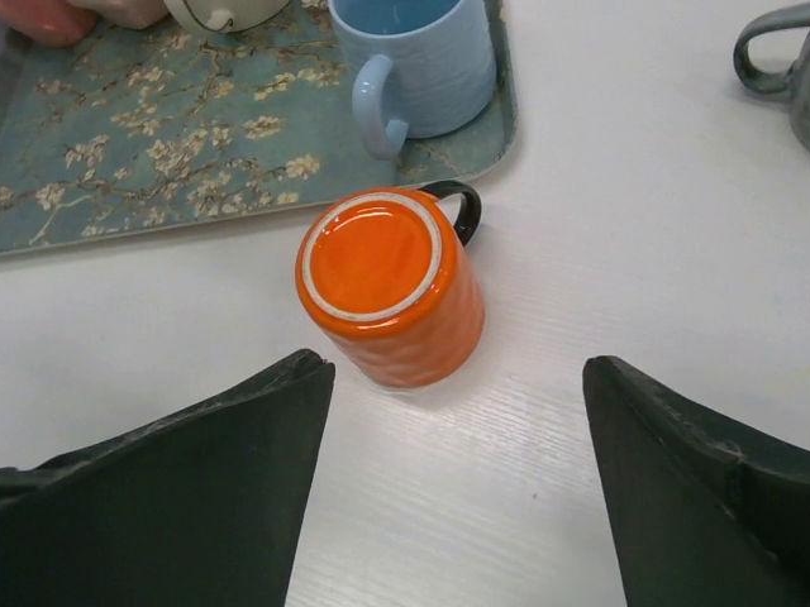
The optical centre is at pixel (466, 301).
Please report the offset of the mug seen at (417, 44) from the fingertips as a signed x, y, z triple in millimeters along the camera axes x right, y up, z backward. (-26, 165, -162)
From the gripper's fingertips, what is the position of the handle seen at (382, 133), in millimeters? Axes: x right, y up, z backward. (-48, 119, -178)
